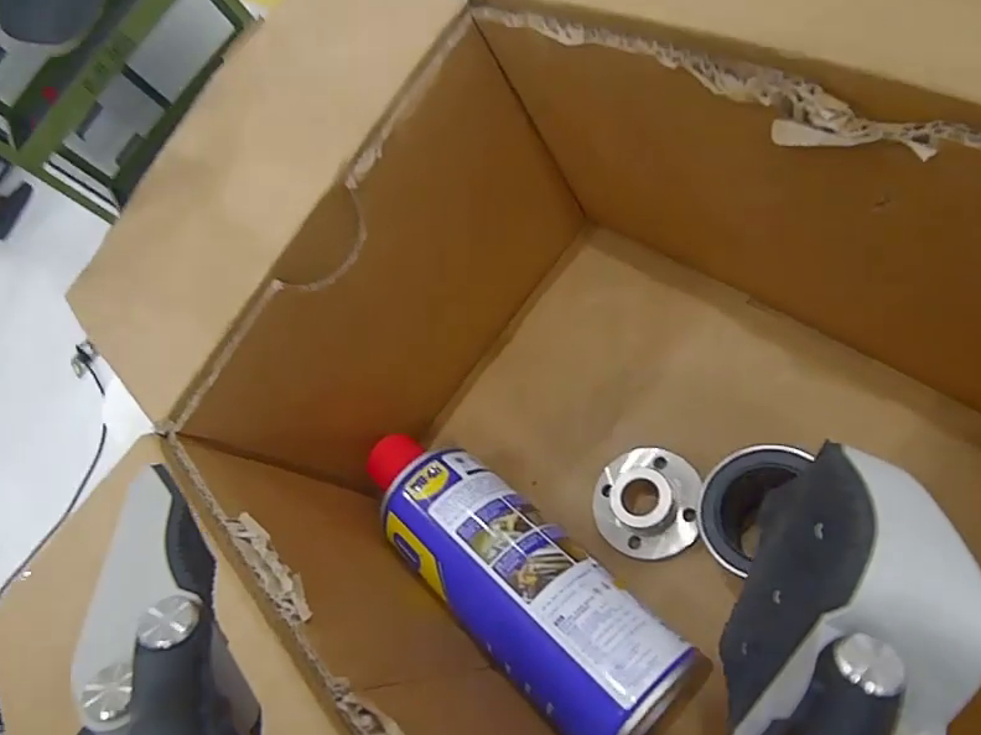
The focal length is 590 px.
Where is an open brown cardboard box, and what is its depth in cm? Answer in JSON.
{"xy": [829, 218], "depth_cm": 20.0}
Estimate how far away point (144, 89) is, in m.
1.66
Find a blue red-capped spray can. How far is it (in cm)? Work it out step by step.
Pixel: (531, 601)
Opposite edges: (471, 635), (561, 533)
Size in the image = √((561 - 471)² + (635 - 533)²) = 136 px
Physical size ≈ 6.2 cm
Distance = focal length × physical size / size in the image = 590 × 6.2 / 136 = 26.9 cm
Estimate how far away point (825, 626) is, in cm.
7.3
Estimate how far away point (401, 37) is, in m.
0.25
